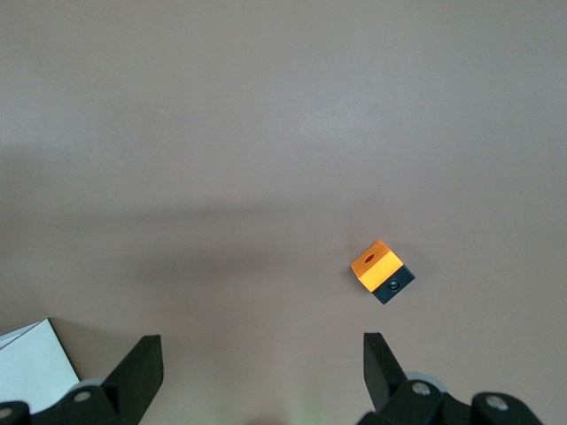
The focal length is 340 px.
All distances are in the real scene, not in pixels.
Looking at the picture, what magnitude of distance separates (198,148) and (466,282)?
54.6 centimetres

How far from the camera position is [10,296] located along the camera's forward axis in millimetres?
648

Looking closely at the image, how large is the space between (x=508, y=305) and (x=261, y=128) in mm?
563

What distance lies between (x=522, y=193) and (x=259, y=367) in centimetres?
58.4

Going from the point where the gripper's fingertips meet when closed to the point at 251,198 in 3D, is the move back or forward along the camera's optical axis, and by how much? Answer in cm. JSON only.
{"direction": "forward", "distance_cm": 44.7}

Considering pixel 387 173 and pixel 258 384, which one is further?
pixel 258 384

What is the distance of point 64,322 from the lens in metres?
0.66

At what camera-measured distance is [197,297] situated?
645 millimetres

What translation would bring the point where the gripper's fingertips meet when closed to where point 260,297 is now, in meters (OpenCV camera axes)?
(-0.037, 0.098, 0.480)

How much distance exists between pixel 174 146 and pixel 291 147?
0.667 feet

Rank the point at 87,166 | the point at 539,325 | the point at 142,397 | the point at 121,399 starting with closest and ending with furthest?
the point at 121,399, the point at 142,397, the point at 87,166, the point at 539,325

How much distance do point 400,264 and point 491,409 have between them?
476 millimetres

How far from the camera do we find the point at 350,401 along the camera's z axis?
0.68m

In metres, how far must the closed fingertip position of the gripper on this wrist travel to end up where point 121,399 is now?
0.07

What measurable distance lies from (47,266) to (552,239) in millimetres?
935

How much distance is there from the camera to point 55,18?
0.56 metres

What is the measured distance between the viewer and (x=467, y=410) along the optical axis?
10.0 cm

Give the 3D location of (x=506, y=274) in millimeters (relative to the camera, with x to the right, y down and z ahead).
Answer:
(410, 112, 631)

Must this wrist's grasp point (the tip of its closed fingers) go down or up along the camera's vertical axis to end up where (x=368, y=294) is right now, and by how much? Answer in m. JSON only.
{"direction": "down", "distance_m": 0.091}

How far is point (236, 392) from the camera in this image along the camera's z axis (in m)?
0.68

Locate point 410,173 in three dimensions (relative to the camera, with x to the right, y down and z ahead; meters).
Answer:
(0.219, -0.072, 0.599)

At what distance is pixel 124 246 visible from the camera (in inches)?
24.75

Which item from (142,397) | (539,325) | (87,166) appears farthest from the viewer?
(539,325)

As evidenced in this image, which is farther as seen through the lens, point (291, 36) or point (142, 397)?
point (291, 36)

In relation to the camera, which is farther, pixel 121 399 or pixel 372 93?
pixel 372 93

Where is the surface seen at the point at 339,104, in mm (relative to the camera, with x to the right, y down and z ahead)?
(92, -186, 580)

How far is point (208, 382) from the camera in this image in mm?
678
